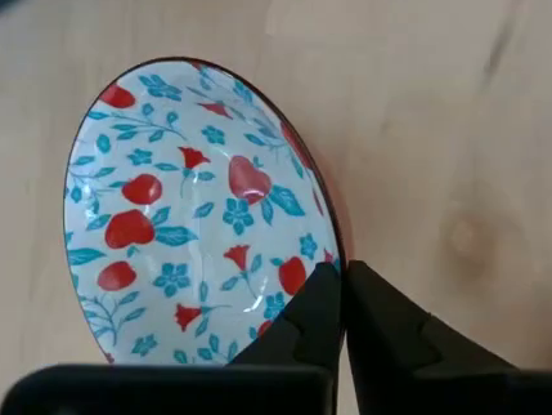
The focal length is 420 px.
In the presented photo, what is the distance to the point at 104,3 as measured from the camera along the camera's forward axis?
7.58 inches

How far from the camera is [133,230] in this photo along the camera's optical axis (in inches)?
6.26

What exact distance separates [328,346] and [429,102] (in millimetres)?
146

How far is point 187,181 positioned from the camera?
0.502 ft

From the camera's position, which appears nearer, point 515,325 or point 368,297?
point 368,297

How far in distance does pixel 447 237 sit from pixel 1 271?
8.51 inches

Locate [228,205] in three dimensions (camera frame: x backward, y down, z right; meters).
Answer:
(-0.149, -0.001, -0.017)

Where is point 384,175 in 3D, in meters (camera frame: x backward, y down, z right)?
(-0.185, -0.014, 0.048)

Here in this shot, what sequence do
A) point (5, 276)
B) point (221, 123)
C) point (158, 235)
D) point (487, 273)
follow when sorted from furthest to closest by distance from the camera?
point (5, 276)
point (487, 273)
point (158, 235)
point (221, 123)

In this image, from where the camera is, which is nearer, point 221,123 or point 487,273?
point 221,123

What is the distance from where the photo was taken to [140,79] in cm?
13.5

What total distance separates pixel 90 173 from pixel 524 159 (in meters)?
0.178

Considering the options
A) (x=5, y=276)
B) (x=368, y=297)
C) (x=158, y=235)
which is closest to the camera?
(x=368, y=297)

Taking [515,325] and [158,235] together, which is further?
[515,325]

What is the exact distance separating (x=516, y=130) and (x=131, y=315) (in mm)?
175

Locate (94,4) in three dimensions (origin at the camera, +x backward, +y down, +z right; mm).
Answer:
(-193, -94, -84)

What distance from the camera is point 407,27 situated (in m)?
0.178

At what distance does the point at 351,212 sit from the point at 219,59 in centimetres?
9.1

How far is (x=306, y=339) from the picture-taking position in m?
0.065

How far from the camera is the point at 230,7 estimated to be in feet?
0.611

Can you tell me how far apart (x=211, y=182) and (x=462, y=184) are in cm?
11.0

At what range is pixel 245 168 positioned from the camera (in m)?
0.141

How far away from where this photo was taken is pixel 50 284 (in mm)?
208
